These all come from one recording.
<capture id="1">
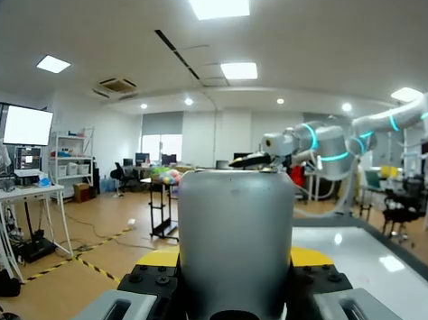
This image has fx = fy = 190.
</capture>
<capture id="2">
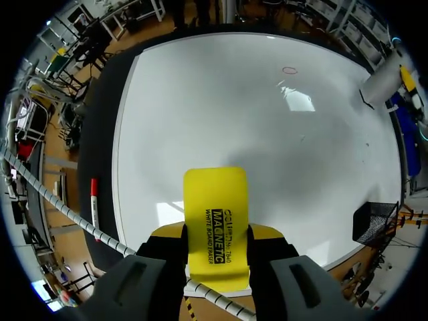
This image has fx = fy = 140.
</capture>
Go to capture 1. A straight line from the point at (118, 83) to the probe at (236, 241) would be 14.5 feet long.
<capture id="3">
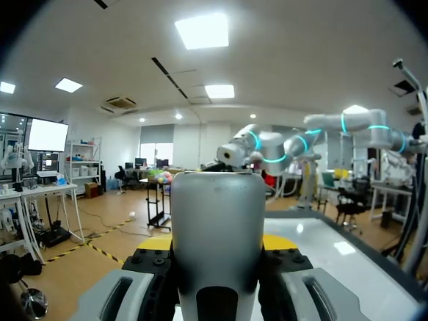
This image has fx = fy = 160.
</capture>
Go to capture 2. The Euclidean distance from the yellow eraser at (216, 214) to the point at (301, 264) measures 0.2 feet.
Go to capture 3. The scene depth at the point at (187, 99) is 12.3 feet.
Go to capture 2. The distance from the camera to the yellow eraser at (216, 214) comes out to 0.3 feet.
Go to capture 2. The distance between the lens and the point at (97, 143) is 0.8 feet.
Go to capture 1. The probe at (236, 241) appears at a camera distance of 0.2 feet.
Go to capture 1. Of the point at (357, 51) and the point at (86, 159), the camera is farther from the point at (86, 159).
